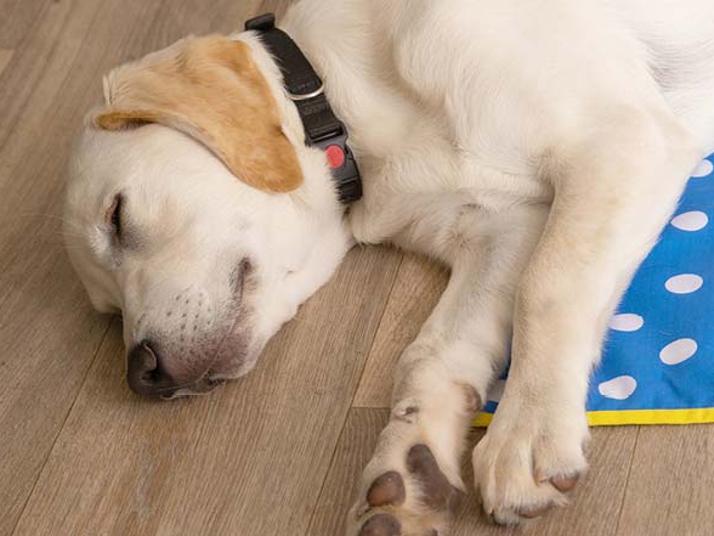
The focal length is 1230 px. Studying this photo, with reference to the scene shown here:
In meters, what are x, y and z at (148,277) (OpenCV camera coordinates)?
(-0.38, 0.02, 2.25)

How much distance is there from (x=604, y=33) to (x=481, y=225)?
0.43 m

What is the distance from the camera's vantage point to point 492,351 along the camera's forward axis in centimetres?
220

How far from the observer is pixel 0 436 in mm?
2395

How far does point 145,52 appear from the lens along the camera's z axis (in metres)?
3.29

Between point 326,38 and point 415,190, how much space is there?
0.36m

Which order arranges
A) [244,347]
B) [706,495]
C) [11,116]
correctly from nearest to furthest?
[706,495] < [244,347] < [11,116]

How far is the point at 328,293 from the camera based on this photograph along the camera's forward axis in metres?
2.50

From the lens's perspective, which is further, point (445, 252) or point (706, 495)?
point (445, 252)

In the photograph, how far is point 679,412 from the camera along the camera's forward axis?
6.65 ft

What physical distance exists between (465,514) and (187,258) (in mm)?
694

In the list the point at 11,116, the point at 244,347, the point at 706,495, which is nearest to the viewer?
the point at 706,495

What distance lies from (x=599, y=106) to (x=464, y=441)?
0.66m

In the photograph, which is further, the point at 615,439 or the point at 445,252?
the point at 445,252

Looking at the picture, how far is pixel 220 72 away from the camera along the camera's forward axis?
92.3 inches

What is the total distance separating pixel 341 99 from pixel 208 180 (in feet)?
1.05

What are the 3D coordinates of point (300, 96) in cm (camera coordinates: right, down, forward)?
(-11, -34, 241)

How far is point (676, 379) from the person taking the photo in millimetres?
2067

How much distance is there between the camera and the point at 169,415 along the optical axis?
7.66 feet

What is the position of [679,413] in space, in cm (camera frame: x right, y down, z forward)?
(53, 24, 203)

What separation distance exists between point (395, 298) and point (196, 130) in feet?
1.70

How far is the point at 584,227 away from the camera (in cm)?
214
